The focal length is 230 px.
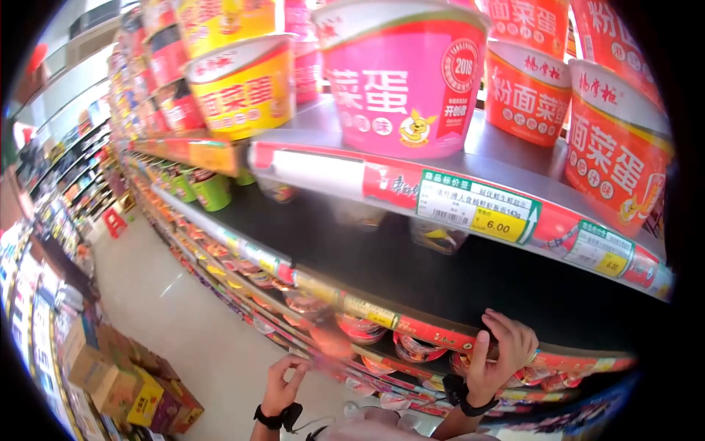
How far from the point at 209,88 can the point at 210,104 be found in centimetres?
2.5

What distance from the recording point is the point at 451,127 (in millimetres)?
131

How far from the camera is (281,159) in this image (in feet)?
0.65

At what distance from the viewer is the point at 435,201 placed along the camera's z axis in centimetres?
14.0

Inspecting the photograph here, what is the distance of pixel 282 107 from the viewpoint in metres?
0.24

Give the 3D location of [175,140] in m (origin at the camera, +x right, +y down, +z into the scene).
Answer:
(-0.301, -0.140, 0.324)

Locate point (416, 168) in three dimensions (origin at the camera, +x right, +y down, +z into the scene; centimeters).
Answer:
(5.3, -3.1, 14.2)

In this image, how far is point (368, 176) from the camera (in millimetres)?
160

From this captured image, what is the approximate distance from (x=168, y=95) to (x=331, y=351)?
77.6cm

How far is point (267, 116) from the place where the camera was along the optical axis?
0.728 feet

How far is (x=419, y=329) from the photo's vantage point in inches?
10.73

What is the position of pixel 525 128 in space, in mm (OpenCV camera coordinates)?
(215, -100, 175)

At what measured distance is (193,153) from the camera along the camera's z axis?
29.6 cm

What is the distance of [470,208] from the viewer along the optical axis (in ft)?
0.42

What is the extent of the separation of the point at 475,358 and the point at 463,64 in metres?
0.31
